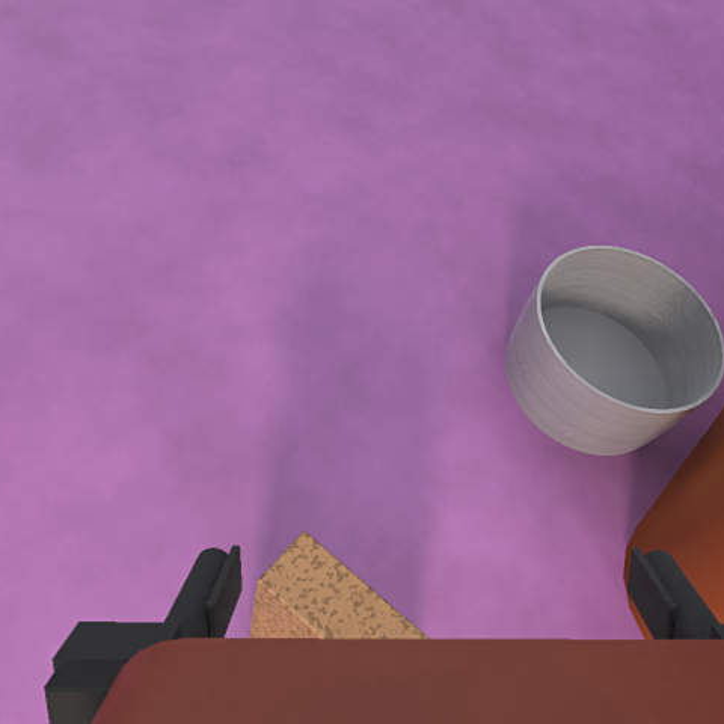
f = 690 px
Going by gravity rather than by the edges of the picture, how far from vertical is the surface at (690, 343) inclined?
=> 2 degrees
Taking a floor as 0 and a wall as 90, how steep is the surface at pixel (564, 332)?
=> 0 degrees
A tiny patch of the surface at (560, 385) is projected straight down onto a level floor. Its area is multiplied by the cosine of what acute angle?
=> 89 degrees
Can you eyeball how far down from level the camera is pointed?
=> 57 degrees
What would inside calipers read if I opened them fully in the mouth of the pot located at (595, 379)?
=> 5 inches
